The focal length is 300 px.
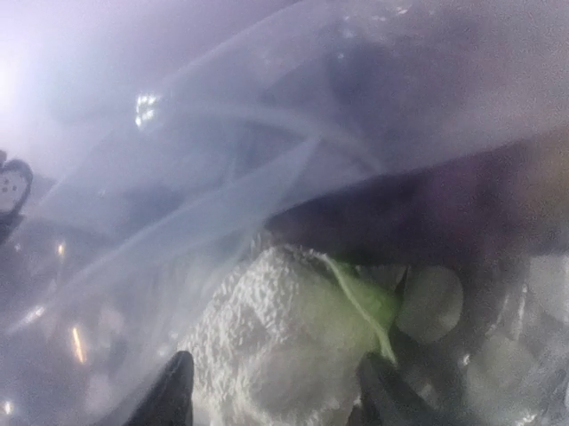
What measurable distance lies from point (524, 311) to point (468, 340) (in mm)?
23

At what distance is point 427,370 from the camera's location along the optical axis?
9.2 centimetres

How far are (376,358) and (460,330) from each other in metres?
0.03

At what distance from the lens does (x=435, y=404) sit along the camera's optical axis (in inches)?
3.27

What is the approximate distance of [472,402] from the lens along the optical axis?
71mm

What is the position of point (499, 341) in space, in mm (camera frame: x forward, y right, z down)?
(70, 68, 39)

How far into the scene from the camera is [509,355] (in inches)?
2.57

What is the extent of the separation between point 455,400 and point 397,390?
0.111 ft

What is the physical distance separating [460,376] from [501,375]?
0.02m

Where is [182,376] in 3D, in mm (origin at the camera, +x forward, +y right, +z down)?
(83, -29, 51)

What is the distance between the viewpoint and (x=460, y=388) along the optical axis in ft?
0.25

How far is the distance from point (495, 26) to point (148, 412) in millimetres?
172

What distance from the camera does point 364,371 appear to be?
3.52 inches

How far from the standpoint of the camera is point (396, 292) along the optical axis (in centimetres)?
11.5

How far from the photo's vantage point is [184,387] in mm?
83

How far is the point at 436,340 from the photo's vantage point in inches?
3.66

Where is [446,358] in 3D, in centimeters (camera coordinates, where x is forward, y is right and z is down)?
(8.6, 5.9, 5.0)

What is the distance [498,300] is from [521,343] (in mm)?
16
